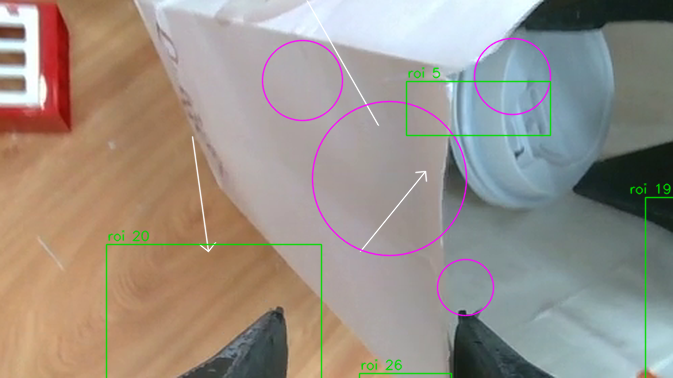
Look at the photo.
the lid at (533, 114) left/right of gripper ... right
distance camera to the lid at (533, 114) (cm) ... 23
